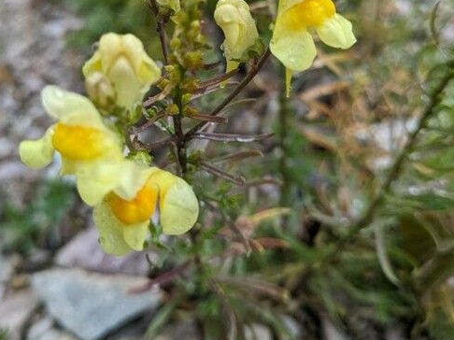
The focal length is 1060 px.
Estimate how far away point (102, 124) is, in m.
0.23
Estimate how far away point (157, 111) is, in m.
0.26
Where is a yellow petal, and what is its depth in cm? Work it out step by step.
Pixel: (177, 205)
Endpoints: (171, 174), (181, 233)
Size in the image = sqrt((181 - 171)^2 + (233 - 174)^2) = 60 px
Physical size: about 1.4 cm
Distance from the camera = focal length * physical size / size in the image = 1060 * 1.4 / 60 = 24.7 cm
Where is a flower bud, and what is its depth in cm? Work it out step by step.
Pixel: (120, 73)
Endpoints: (111, 109), (128, 34)
Size in the image = sqrt((128 - 111)^2 + (109 - 34)^2) = 77 px
Physical size: about 1.7 cm
Distance from the camera = focal length * physical size / size in the image = 1060 * 1.7 / 77 = 23.4 cm
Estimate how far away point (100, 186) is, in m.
0.23
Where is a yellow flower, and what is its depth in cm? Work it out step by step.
Pixel: (78, 145)
Endpoints: (41, 92), (112, 189)
Size in the image = sqrt((112 - 41)^2 + (189 - 92)^2) = 120 px
Physical size: about 2.6 cm
Distance from the camera = focal length * physical size / size in the image = 1060 * 2.6 / 120 = 23.0 cm
